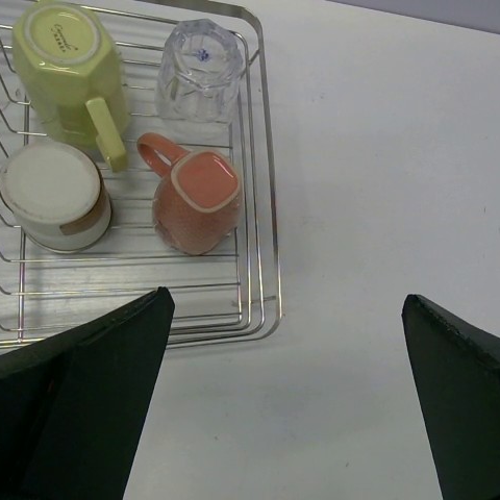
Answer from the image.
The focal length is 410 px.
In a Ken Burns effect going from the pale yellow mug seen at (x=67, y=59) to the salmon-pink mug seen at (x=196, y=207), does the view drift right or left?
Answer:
right
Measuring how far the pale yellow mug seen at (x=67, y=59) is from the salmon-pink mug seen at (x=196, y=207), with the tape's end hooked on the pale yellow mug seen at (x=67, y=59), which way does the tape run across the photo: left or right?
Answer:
right
